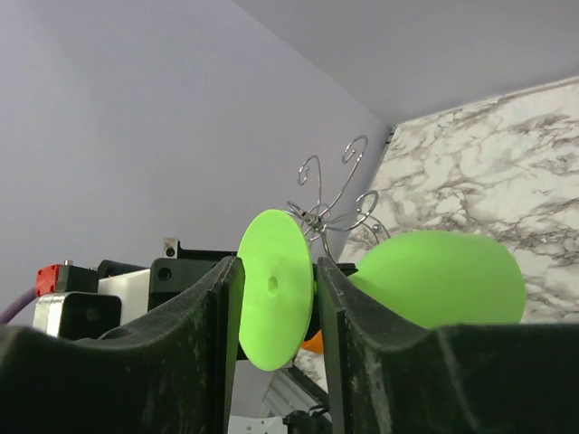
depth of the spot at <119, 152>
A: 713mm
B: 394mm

A

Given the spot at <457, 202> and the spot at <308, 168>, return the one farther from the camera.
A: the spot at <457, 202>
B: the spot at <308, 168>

B

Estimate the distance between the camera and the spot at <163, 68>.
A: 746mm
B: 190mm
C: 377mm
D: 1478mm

A

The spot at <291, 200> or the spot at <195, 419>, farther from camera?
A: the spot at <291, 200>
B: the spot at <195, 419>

A

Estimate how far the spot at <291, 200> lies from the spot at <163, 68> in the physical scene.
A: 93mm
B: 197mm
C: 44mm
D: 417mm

D

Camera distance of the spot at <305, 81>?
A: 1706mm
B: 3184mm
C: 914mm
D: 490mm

C

